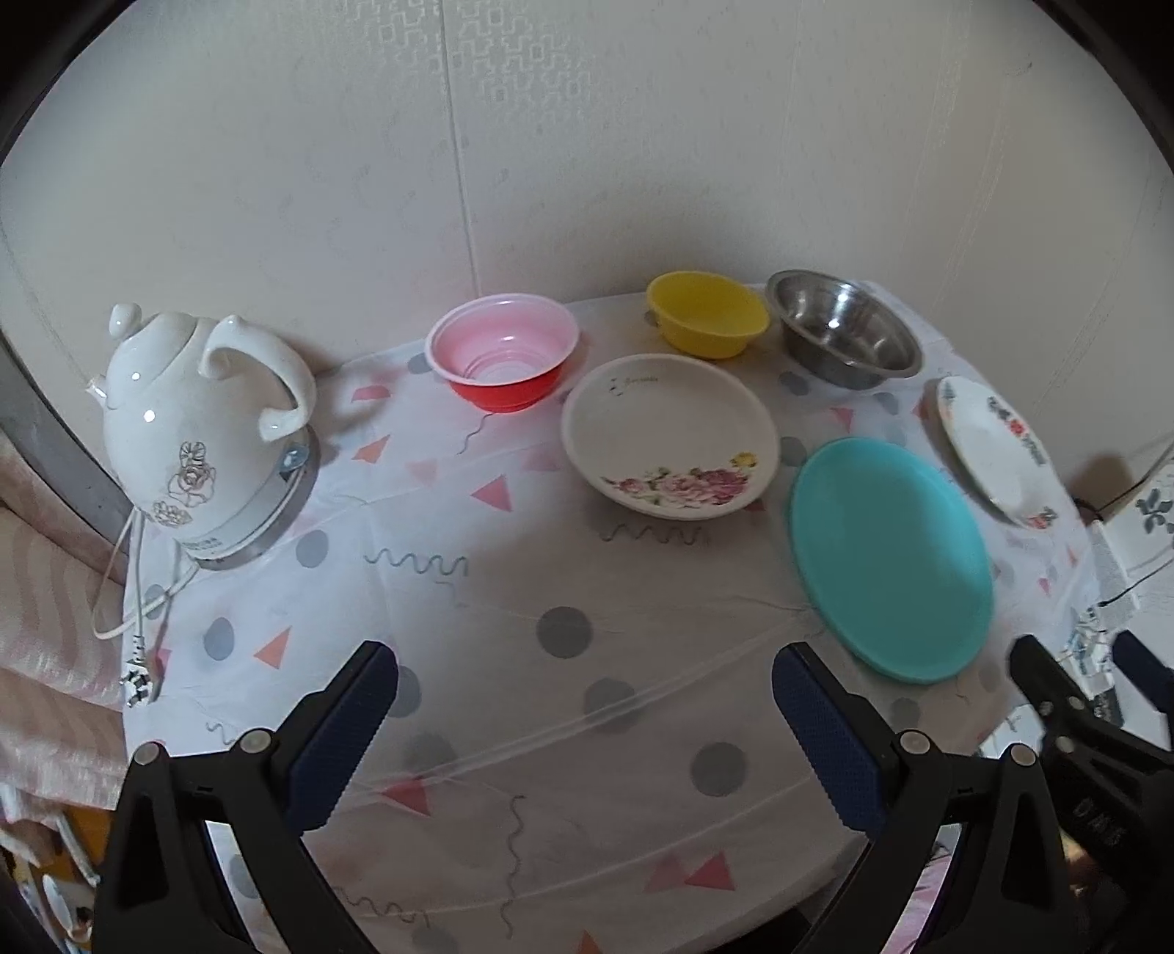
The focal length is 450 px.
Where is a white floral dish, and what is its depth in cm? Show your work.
Pixel: (670, 434)
Opposite edges: (562, 415), (780, 459)
Apparent size = sqrt((780 - 562)**2 + (459 - 415)**2) = 222 px
Physical size ~ 18.0 cm
Depth = focal length * physical size / apparent size = 450 * 18.0 / 222 = 36.5 cm
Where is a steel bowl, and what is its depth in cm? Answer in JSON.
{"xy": [842, 337], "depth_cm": 46.4}
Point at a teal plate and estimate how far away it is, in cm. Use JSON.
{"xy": [890, 558], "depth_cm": 30.6}
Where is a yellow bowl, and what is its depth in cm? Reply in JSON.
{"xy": [706, 312], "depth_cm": 46.1}
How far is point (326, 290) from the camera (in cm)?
33.6
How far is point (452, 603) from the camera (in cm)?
29.6
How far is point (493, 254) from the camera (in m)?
0.391
